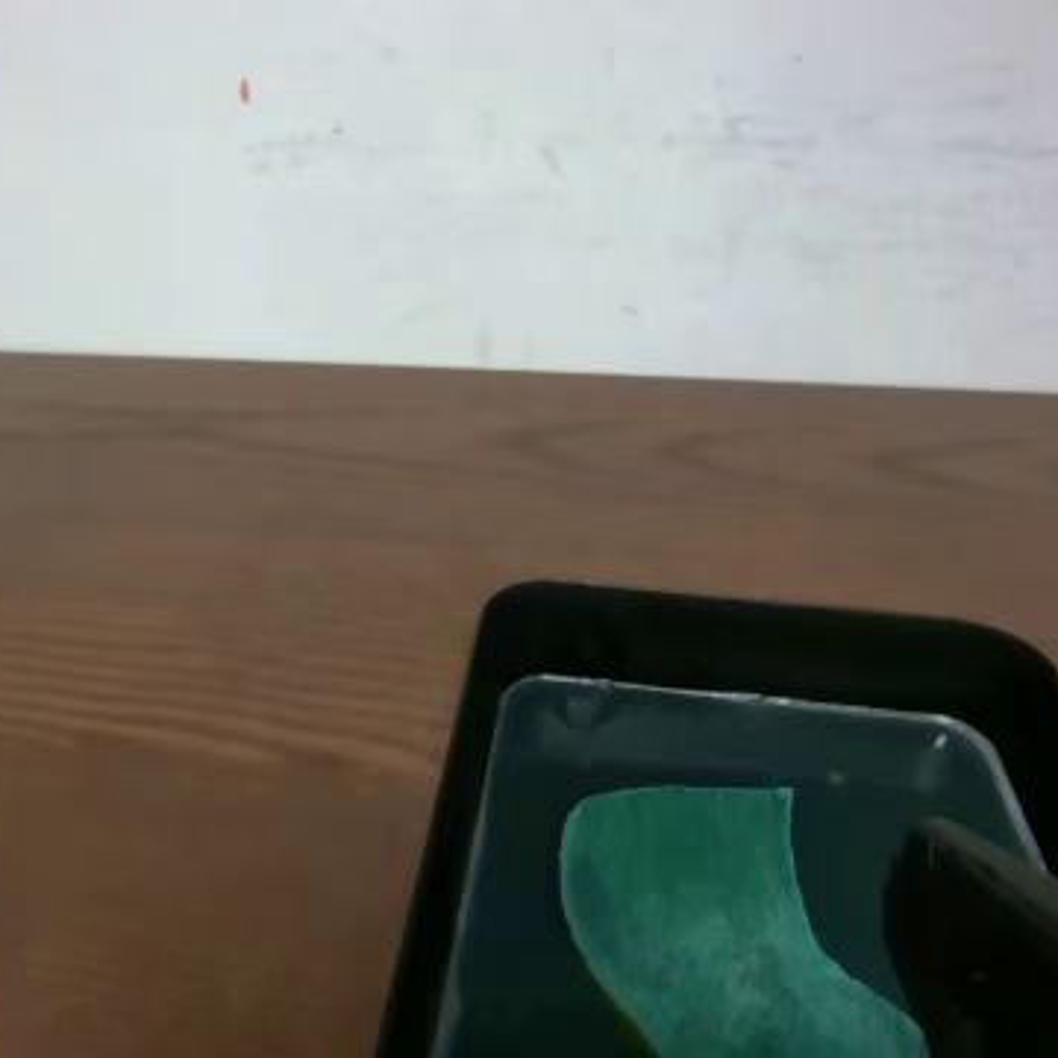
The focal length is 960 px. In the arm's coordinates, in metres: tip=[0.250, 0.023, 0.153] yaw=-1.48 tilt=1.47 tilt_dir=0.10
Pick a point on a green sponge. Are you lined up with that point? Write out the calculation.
Green sponge: at (715, 971)
Where the gripper would land if lowered straight down: below the picture
Gap right in the picture: about 0.067 m
Gap up in the picture: about 0.074 m
Picture right, in the arm's axes = (cos(yaw), sin(yaw)) = (cos(-1.48), sin(-1.48)) = (0.091, -0.996)
Picture up, in the arm's axes = (-sin(yaw), cos(yaw)) = (0.996, 0.091)
Move = gap right * picture right + gap up * picture up = 0.067 * (0.091, -0.996) + 0.074 * (0.996, 0.091) = (0.080, -0.060) m
Target = tip + move = (0.250, 0.023) + (0.080, -0.060) = (0.330, -0.037) m
Length of the move = sqrt(0.080^2 + (-0.060)^2) = 0.100 m
Lined up (within 0.02 m)? 0.100 >= 0.02, so no
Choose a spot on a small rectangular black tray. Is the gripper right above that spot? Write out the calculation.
Small rectangular black tray: at (900, 662)
Where the gripper would land if lowered straight down: below the picture
Gap right in the picture: about 0.160 m
Gap up in the picture: about 0.192 m
Picture right, in the arm's axes = (cos(yaw), sin(yaw)) = (cos(-1.48), sin(-1.48)) = (0.091, -0.996)
Picture up, in the arm's axes = (-sin(yaw), cos(yaw)) = (0.996, 0.091)
Move = gap right * picture right + gap up * picture up = 0.160 * (0.091, -0.996) + 0.192 * (0.996, 0.091) = (0.206, -0.142) m
Target = tip + move = (0.250, 0.023) + (0.206, -0.142) = (0.456, -0.119) m
Length of the move = sqrt(0.206^2 + (-0.142)^2) = 0.250 m
Lined up (within 0.02 m)? 0.250 >= 0.02, so no
